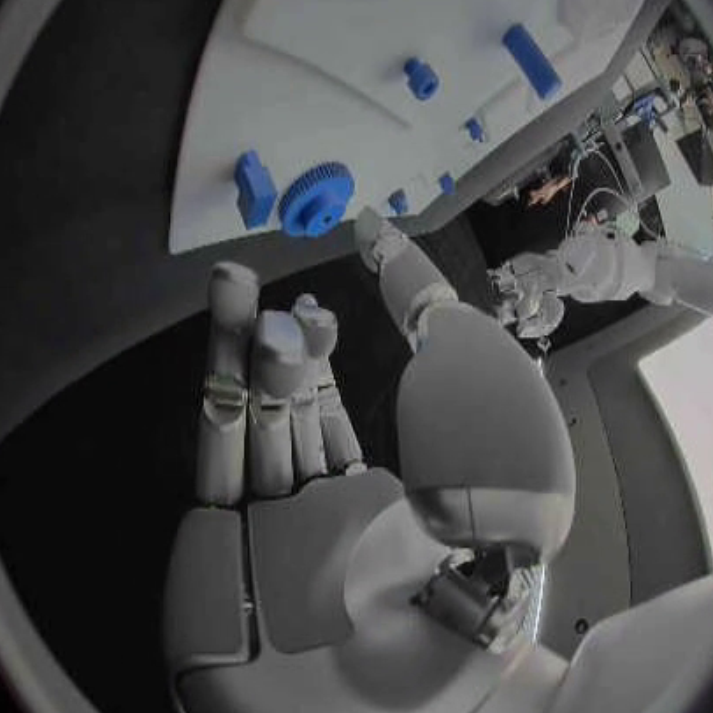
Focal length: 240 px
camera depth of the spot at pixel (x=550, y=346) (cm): 226.3
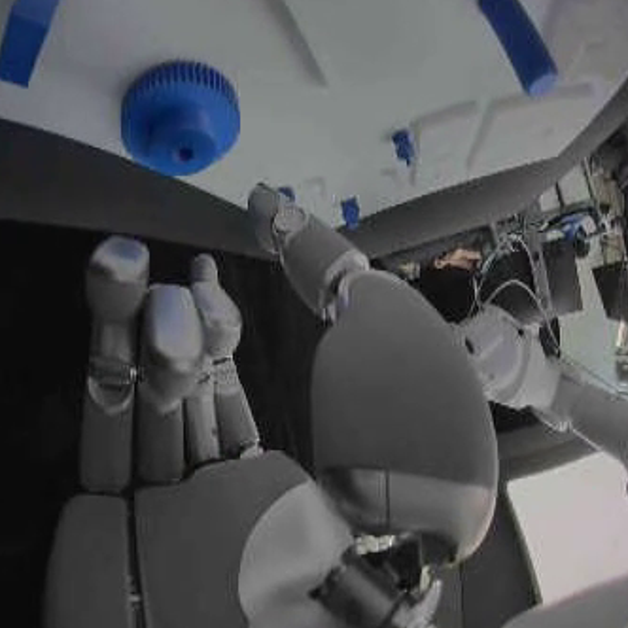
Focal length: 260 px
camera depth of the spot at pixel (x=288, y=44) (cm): 8.6
